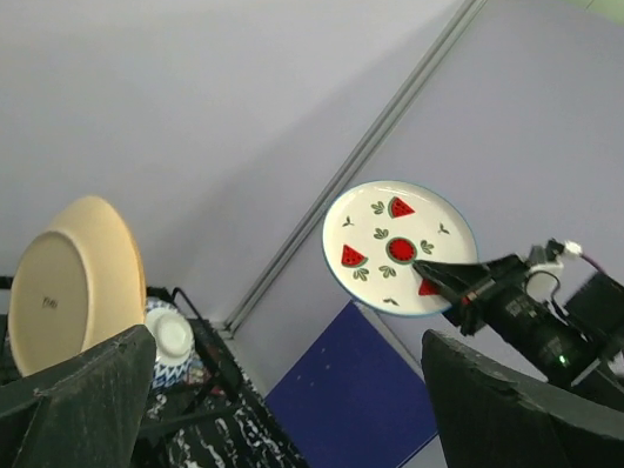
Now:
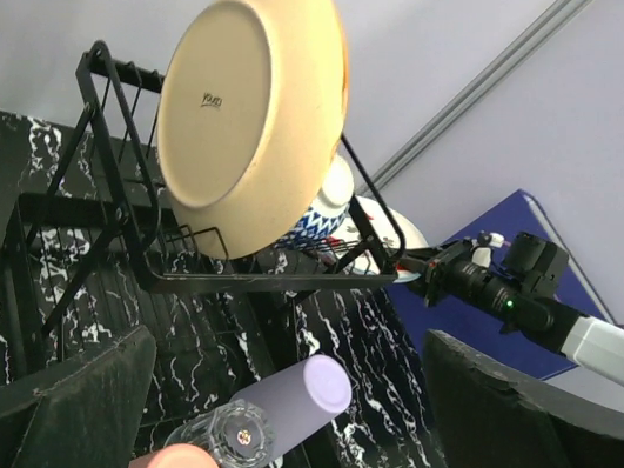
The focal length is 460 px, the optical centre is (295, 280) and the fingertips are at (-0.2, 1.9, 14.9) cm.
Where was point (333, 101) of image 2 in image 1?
[134, 302]
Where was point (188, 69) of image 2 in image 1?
[29, 281]
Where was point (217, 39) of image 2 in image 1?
[48, 259]
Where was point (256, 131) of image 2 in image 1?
[83, 327]
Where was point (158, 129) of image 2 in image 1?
[10, 321]
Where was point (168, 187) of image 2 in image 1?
[17, 368]
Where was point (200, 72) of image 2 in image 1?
[38, 284]
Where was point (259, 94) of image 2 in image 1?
[82, 300]
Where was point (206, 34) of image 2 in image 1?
[38, 256]
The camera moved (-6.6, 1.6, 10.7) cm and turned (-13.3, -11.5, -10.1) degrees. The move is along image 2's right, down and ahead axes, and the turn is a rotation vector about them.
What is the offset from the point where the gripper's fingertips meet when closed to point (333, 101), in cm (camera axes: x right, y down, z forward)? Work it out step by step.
In image 1: (134, 302)
Lens distortion: small
Corrected for the turn = (134, 302) rotated by (13.3, 11.5, 10.1) degrees = (238, 176)
Parallax in x = 238 - 333 = -95 px
Pixels from centre = 238 - 295 = -57 px
Depth = (focal length × move right - pixels from centre × move ahead) / parallax = (460 × (-6.6) - (-57) × 10.7) / (-95) = (-3036 - (-609.9)) / (-95) = -2426.1 / (-95) = 25.5 cm
Right of the camera = (x - centre x) × depth / focal length = (333 - 295) × 25.5 / 460 = 2.1 cm
Down from the camera = (y - centre y) × depth / focal length = (101 - 280) × 25.5 / 460 = -9.9 cm
Offset = (right, down, depth) - fingertips = (2.1, -9.9, 25.5) - (-0.2, 1.9, 14.9) = (2.3, -11.8, 10.6) cm
Between the fingers? no
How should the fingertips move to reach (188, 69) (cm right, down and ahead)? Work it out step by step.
In image 1: (29, 281)
Lens distortion: small
Corrected for the turn = (29, 281) rotated by (13.3, 11.5, 10.1) degrees = (146, 140)
Parallax in y = 140 - 69 = 71 px
Pixels from centre = 140 - 280 = -140 px
Depth = (focal length × move down - pixels from centre × move ahead) / parallax = (460 × 1.6 - (-140) × 10.7) / 71 = (736 - (-1498)) / 71 = 2234 / 71 = 31.5 cm
Right of the camera ≈ -7.4 cm
Down from the camera ≈ -14.6 cm
Offset = (right, down, depth) - fingertips = (-7.4, -14.6, 31.5) - (-0.2, 1.9, 14.9) = (-7.2, -16.5, 16.6) cm
Between the fingers? no
